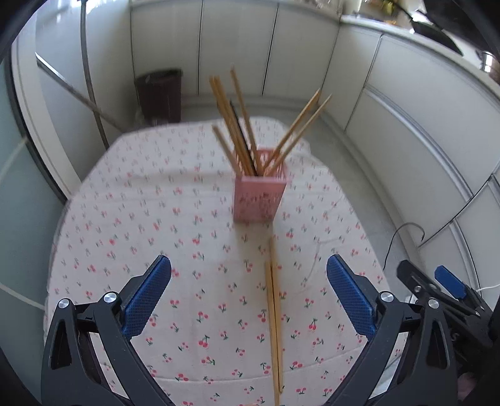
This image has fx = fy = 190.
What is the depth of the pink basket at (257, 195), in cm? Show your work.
Actual span: about 6.8 cm
Edge pixels: (234, 193), (282, 193)
Span in the image = 282 - 234 = 48 px
Depth = focal length * actual span / span in the image = 190 * 6.8 / 48 = 26.9 cm
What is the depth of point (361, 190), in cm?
81.8
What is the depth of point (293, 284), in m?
0.267
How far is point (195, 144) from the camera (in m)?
0.426
